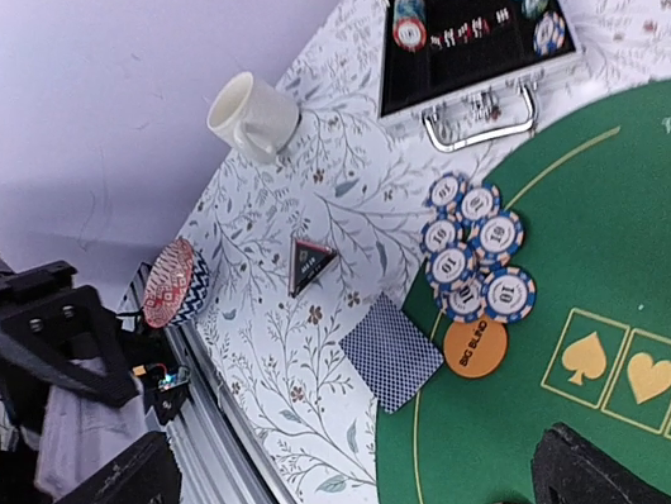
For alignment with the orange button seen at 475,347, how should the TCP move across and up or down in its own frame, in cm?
Right 8.8 cm and down 10.6 cm

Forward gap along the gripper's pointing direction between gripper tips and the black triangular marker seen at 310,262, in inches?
12.3 in

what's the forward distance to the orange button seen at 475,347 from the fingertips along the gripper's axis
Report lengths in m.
0.166 m

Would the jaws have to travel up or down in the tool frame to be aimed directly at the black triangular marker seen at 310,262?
Down

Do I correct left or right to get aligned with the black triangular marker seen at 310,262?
Left

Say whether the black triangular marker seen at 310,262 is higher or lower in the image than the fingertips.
Higher

